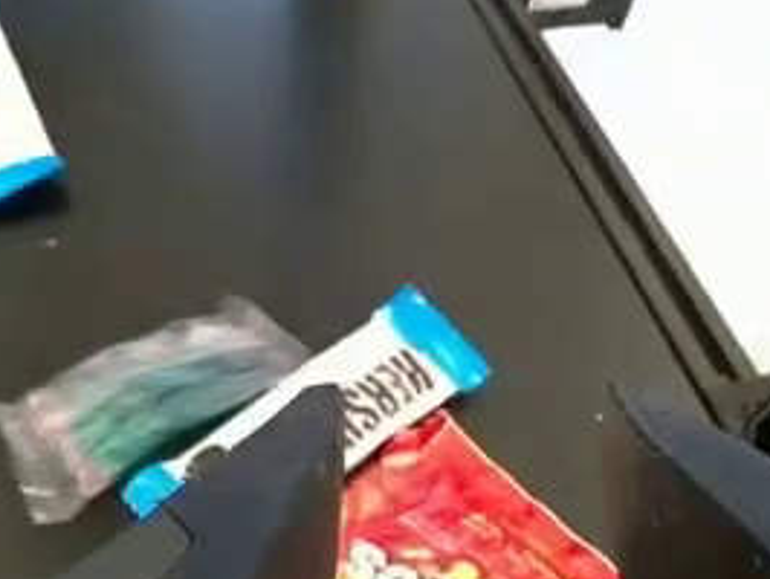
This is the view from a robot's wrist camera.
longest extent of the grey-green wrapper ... 0.075 m.
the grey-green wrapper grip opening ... 0.030 m.
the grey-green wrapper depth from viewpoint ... 0.227 m.
